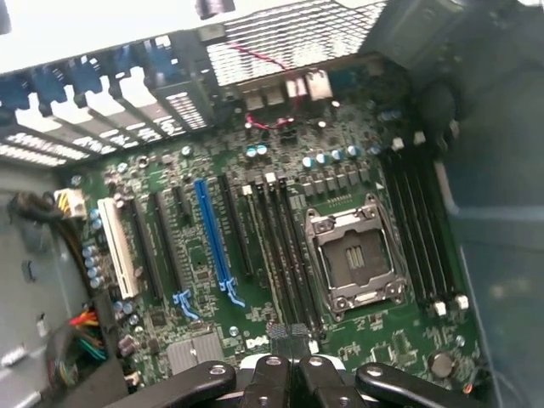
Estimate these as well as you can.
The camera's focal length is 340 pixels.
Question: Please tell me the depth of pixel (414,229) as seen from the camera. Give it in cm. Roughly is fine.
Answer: 30

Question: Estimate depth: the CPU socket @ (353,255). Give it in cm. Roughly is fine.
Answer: 30

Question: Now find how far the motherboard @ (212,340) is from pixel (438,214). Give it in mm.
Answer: 233

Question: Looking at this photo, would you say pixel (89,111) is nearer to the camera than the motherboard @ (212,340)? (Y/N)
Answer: Y

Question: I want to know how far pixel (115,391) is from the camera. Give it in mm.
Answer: 254

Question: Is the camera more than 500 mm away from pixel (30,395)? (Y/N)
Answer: N

